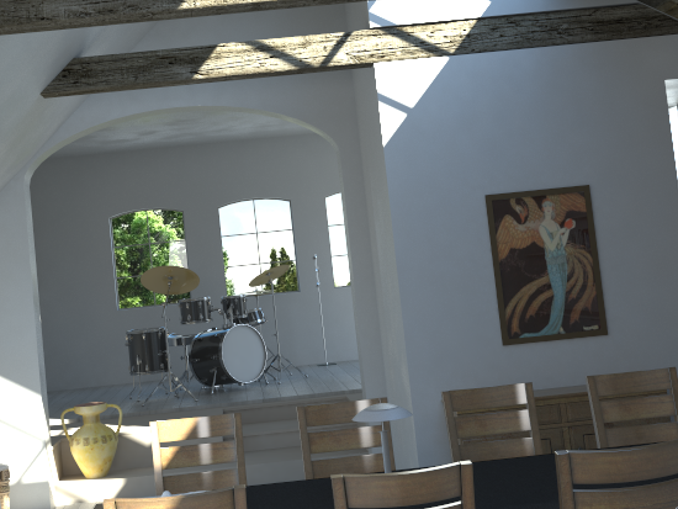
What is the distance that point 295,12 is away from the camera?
8891mm

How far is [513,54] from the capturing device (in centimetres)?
775

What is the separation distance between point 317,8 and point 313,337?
5.96 m

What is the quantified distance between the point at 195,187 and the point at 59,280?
2.08 m

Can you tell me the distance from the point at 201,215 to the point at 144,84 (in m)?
6.43

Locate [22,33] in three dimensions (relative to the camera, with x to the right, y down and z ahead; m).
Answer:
(-1.84, -1.28, 6.19)

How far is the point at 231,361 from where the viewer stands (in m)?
11.5

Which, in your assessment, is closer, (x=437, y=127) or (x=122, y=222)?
(x=437, y=127)

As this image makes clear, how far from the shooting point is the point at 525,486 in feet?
14.7

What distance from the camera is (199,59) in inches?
298

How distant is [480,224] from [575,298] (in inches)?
32.6

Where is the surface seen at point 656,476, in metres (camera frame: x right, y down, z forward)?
(1.03, 0.72, 3.71)

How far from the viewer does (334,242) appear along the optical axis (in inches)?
558

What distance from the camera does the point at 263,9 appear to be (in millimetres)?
5777

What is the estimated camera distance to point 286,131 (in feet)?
44.5

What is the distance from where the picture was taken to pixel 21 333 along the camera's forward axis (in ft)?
28.3

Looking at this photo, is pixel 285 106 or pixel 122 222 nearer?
pixel 285 106

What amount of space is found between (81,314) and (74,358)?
0.55 m

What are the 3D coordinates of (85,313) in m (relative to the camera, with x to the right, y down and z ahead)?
(-3.21, 0.75, 13.74)

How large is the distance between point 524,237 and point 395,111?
4.12ft

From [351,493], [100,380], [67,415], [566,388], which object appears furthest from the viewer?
[100,380]

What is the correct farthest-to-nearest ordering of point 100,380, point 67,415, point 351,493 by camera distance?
point 100,380, point 67,415, point 351,493
